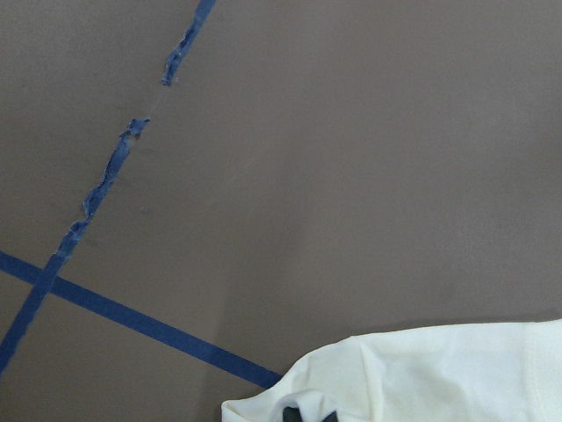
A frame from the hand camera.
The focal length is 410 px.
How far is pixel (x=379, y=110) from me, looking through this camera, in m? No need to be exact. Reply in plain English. The camera sees pixel (x=379, y=110) at a depth of 0.28 m.
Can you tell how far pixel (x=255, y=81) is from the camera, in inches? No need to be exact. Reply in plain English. The distance between the lens and pixel (x=255, y=81) is 11 in.
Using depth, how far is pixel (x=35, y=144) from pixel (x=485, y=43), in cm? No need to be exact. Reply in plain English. The distance separating pixel (x=35, y=144) and pixel (x=485, y=43) is roughly 32 cm.
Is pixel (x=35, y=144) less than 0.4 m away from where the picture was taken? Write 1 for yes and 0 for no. 1
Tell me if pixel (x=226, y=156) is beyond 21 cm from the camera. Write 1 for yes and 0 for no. 1
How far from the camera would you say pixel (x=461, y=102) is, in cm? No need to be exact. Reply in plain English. From where the picture was taken, pixel (x=461, y=102) is about 29 cm away.
